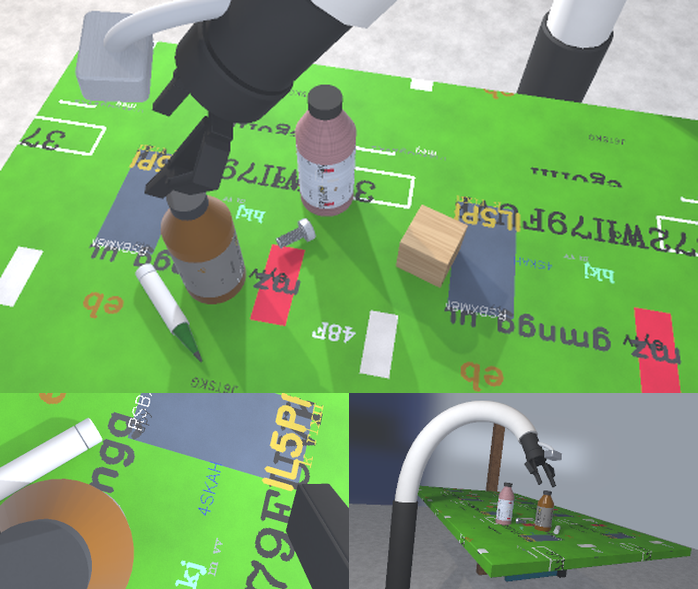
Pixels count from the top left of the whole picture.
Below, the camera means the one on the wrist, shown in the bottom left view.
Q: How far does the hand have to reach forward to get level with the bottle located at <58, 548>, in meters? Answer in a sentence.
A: Along where the gripper points, the separation between its tips and the bottle located at <58, 548> is 0.008 m.
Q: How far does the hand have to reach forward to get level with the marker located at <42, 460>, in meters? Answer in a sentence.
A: Along where the gripper points, the separation between its tips and the marker located at <42, 460> is 0.123 m.
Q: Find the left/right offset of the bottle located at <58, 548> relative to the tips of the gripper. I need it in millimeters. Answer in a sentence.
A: Lining my fingers up with the bottle located at <58, 548> takes a sideways move of 25 mm left.
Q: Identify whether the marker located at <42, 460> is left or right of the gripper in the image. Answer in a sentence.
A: Measured against the claw, the marker located at <42, 460> lies left.
